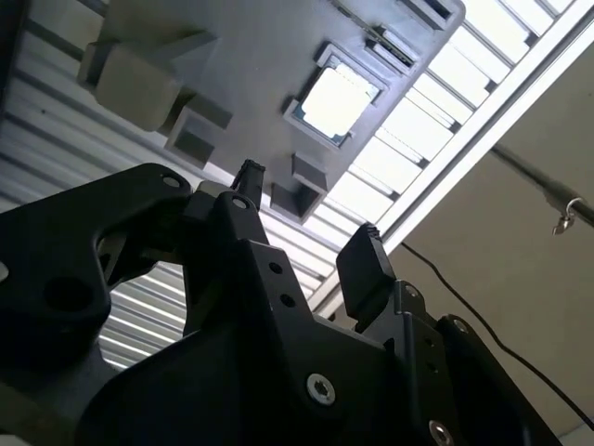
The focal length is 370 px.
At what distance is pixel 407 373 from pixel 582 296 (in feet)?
5.928

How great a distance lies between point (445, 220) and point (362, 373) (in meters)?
1.299

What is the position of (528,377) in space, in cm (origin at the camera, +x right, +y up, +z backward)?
(110.7, -74.0, -173.0)

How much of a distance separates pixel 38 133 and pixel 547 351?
2.006 meters

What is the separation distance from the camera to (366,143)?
31.3 cm

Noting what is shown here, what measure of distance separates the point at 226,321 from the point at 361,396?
0.032 metres

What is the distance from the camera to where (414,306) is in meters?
0.111

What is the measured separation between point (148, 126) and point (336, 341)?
0.133 m

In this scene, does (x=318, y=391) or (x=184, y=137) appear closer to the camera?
(x=318, y=391)

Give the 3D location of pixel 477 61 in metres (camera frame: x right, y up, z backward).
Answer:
(0.143, 0.126, -0.286)

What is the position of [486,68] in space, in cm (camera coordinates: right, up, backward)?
(15.1, 12.2, -28.9)

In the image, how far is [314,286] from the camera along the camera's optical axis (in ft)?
1.326

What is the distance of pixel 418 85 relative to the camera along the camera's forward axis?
29.5 centimetres

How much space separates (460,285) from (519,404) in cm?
147.5

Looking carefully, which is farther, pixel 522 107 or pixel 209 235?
pixel 522 107

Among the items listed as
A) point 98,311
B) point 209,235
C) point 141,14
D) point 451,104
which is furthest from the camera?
point 451,104

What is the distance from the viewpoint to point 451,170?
332mm

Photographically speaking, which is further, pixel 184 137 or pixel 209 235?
pixel 184 137

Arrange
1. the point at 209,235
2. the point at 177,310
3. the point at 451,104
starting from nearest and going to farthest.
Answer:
1. the point at 209,235
2. the point at 451,104
3. the point at 177,310

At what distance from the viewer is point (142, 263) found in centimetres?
10.9

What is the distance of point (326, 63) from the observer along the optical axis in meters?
0.271

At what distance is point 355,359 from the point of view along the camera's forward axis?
0.078m

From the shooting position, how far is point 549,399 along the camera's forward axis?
186.6 cm
